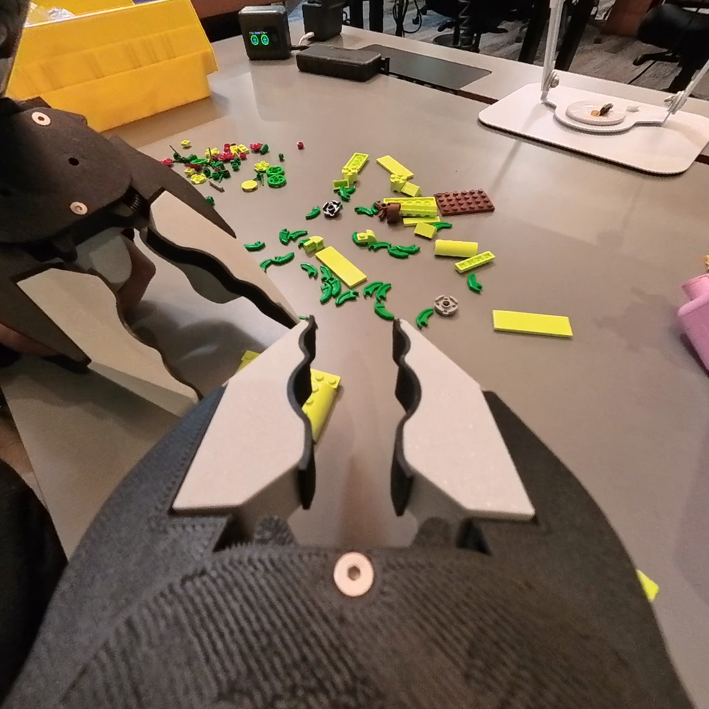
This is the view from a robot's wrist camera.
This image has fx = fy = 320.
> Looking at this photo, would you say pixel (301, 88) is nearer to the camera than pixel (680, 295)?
Nope
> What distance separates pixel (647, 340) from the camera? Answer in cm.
20.7 centimetres, roughly.
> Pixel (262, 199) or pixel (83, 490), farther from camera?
It would be pixel (262, 199).
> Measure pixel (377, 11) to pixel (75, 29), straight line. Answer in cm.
Looks like 242.2 centimetres.
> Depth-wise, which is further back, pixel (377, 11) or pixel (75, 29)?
Pixel (377, 11).
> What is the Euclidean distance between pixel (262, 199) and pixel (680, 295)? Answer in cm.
Around 35.1 centimetres, point to point.
